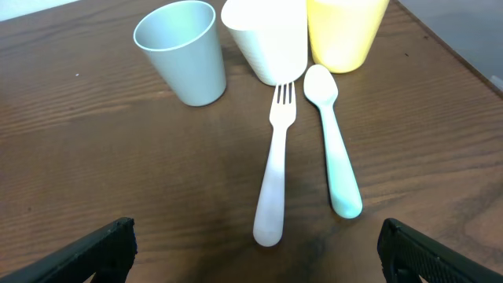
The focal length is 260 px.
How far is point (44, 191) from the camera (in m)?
0.25
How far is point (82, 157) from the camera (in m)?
0.27
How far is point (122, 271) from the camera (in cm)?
8.8
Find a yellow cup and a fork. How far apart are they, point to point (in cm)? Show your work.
Yellow cup: at (343, 20), depth: about 21.7 cm
Fork: at (268, 225), depth: about 18.8 cm
Difference in the image plane: about 17.8 cm
Depth difference = 21.7 - 18.8 = 2.9 cm
Straight-line distance = sqrt(difference in the image plane^2 + depth difference^2) = sqrt(17.8^2 + 2.9^2) = 18.0 cm
